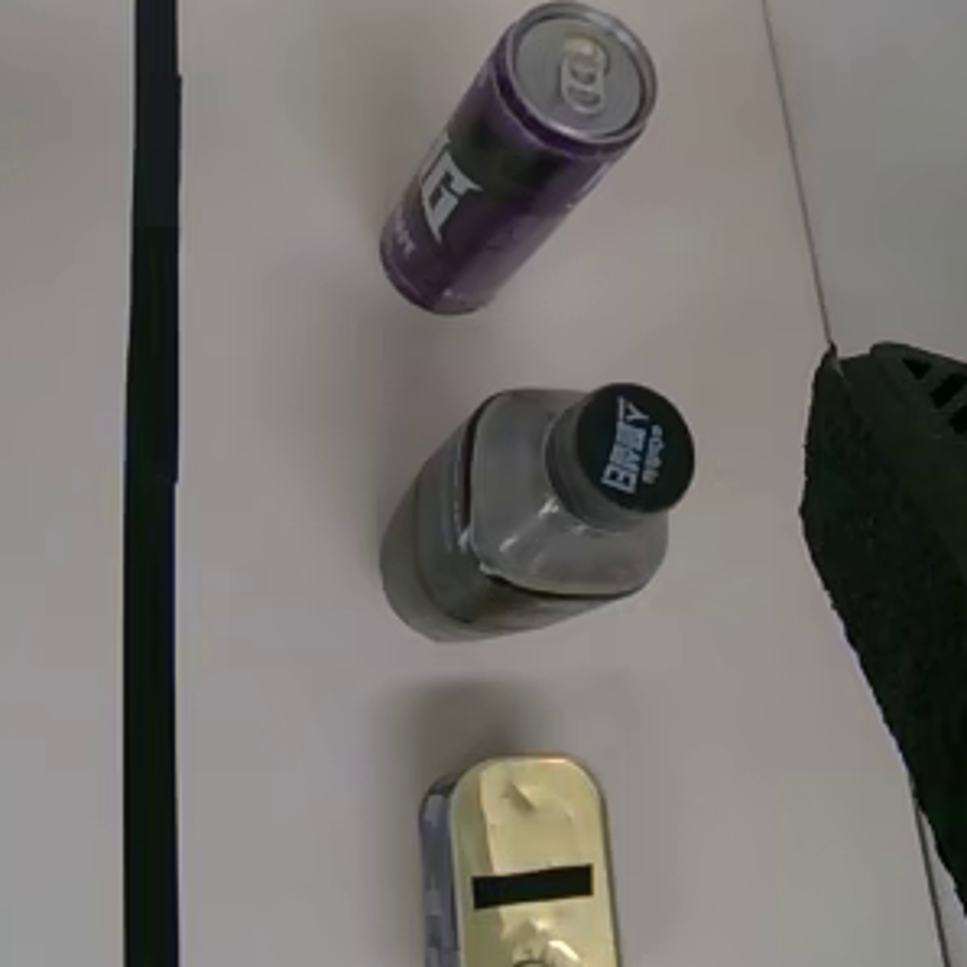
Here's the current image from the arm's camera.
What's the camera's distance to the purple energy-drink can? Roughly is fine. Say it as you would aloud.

Forty-two centimetres

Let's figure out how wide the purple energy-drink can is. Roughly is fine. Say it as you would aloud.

Five centimetres

